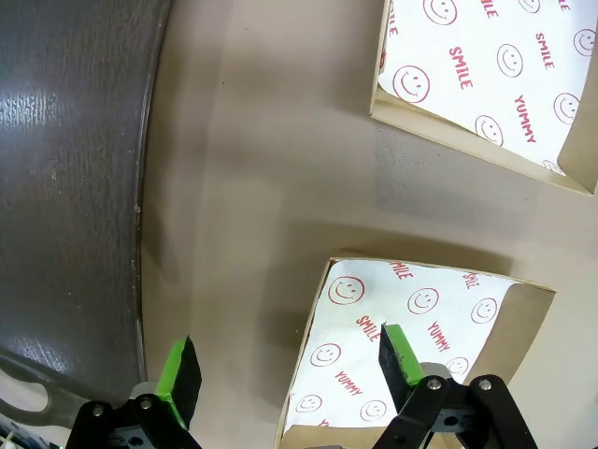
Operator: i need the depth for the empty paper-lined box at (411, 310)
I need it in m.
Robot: Roughly 0.173 metres from the viewpoint.
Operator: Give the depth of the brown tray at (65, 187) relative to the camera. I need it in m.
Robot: I'd say 0.147 metres.
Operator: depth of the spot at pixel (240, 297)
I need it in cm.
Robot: I'd say 17.4 centimetres.
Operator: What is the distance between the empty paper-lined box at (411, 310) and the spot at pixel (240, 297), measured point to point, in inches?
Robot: The distance is about 3.6 inches.
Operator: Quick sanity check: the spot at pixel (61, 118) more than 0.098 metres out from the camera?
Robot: yes
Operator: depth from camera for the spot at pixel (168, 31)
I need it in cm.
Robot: Close to 13.1 centimetres.
